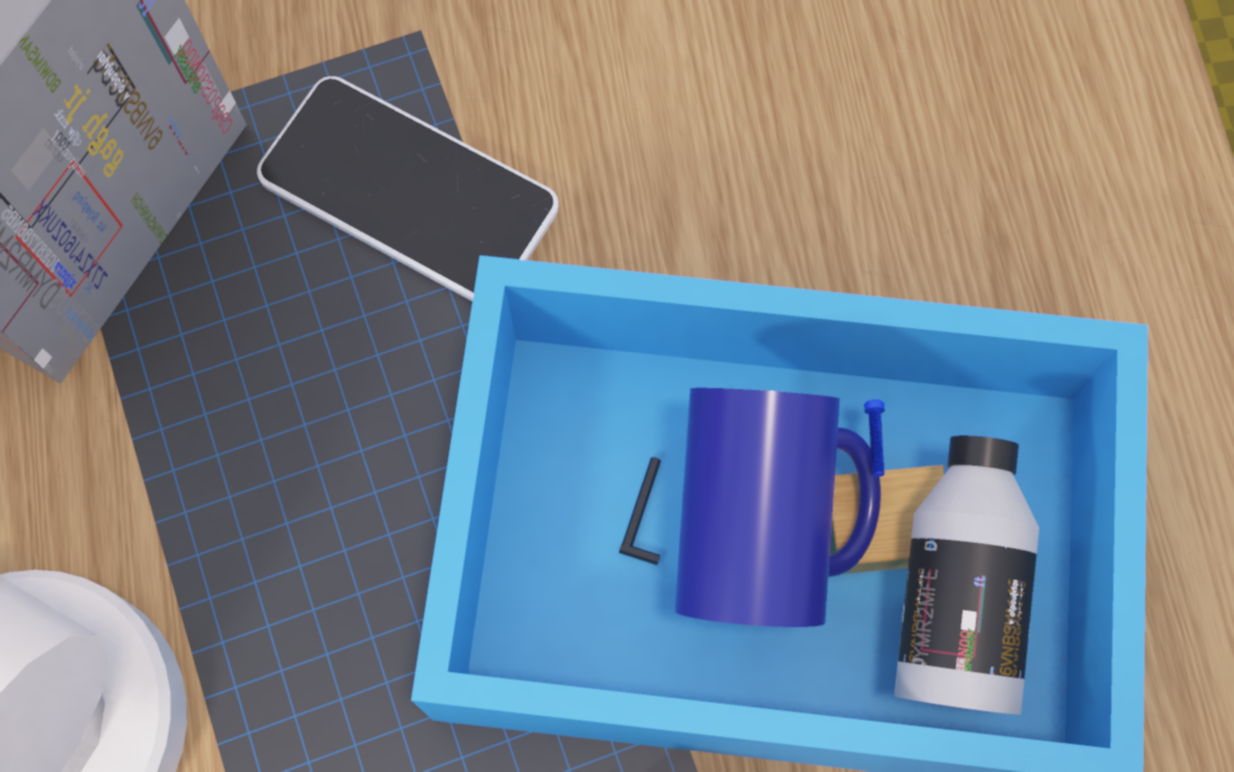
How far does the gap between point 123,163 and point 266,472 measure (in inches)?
6.26

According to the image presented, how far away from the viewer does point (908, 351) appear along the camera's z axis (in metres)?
0.727

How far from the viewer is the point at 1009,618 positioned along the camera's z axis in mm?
661

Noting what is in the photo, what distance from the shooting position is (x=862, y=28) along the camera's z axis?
83.1 centimetres

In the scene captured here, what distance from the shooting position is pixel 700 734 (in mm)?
647

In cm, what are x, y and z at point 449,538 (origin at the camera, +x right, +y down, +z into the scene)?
(-7.1, 6.5, 67.0)

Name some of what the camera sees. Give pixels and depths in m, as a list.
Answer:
- phone (404, 185): 0.795 m
- hex key (638, 515): 0.741 m

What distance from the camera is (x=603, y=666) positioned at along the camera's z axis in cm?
72.4

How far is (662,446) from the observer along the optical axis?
757 mm

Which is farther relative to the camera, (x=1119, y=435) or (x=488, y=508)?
(x=488, y=508)

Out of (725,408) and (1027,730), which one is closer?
(725,408)

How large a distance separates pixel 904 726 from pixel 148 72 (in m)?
0.436

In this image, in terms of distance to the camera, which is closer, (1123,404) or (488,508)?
(1123,404)

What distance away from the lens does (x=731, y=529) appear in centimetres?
65.1

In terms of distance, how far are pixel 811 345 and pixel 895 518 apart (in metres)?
0.089

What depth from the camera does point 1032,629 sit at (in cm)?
72.8

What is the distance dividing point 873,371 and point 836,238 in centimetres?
7.7

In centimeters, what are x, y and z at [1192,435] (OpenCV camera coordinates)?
(27.8, 2.4, 76.0)
